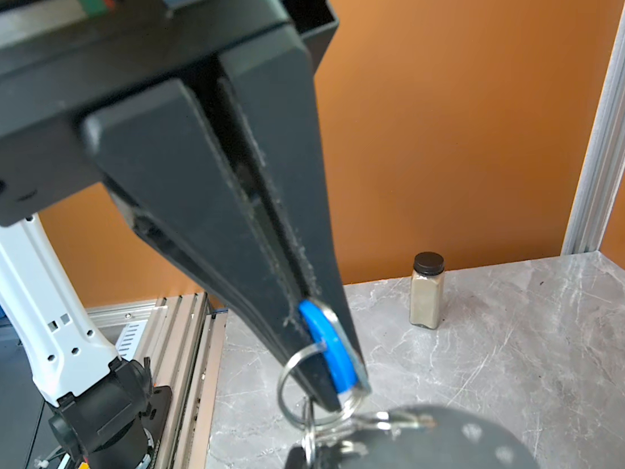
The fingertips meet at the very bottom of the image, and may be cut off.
Query: Fingertips to the blue tag at (327, 335), what's the distance?
Options: 3.4 cm | 2.2 cm
Result: 3.4 cm
